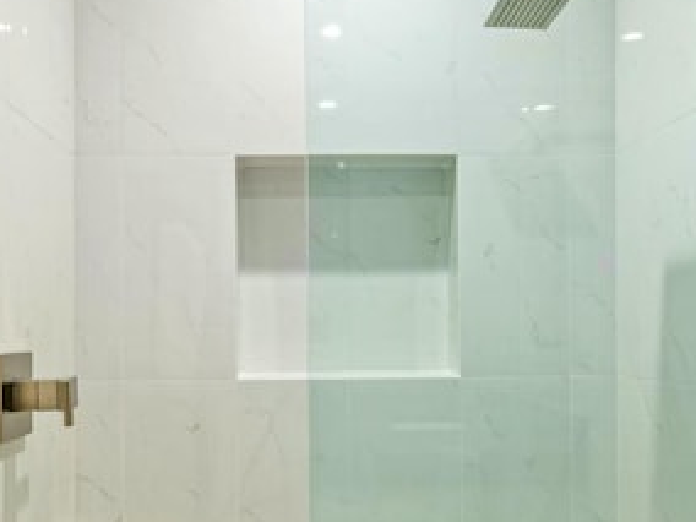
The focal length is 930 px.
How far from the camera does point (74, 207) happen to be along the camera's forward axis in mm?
1895

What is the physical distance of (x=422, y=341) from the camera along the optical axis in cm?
118

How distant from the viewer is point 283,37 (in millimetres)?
1937

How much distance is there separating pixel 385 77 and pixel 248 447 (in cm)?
94

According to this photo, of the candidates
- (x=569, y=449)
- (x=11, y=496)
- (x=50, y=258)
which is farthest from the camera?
(x=50, y=258)

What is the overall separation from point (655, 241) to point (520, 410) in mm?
275

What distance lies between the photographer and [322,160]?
1231mm

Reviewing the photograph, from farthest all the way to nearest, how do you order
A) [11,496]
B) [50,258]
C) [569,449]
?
1. [50,258]
2. [11,496]
3. [569,449]

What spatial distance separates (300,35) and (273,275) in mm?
498

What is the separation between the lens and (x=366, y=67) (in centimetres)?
122

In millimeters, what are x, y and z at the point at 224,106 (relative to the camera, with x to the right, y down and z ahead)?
(-255, -314, 1927)

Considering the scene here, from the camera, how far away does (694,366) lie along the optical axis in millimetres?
1193

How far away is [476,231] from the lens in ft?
3.92

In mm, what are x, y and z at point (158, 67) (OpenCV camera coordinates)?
(-391, -395, 1929)

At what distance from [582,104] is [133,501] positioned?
3.96 feet

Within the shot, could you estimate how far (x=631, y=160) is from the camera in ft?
3.94

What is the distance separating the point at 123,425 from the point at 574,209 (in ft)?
3.58

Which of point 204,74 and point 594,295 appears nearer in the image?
point 594,295

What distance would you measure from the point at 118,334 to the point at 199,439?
10.7 inches

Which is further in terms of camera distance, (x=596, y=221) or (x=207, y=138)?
(x=207, y=138)

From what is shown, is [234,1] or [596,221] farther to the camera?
[234,1]

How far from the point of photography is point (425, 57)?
3.97ft

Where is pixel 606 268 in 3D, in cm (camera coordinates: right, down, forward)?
(33, 1, 119)
